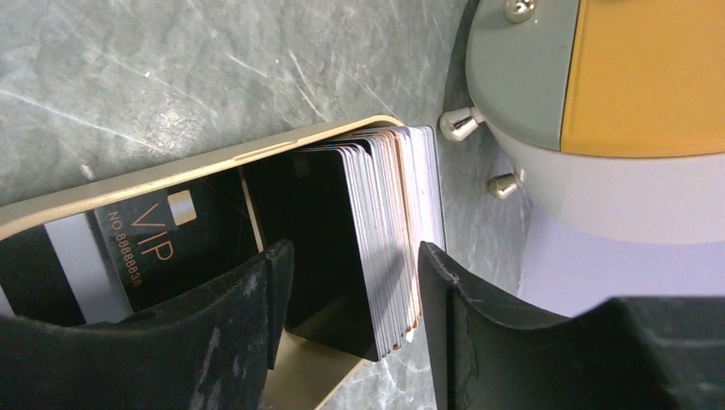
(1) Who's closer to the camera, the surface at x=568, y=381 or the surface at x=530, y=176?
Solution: the surface at x=568, y=381
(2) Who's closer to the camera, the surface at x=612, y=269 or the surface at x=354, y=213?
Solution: the surface at x=354, y=213
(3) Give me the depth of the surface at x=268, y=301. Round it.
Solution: 12 centimeters
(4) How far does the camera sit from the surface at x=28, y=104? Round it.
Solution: 10 centimeters
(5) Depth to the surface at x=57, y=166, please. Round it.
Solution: 11 centimeters
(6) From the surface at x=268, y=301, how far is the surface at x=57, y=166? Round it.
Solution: 7 centimeters
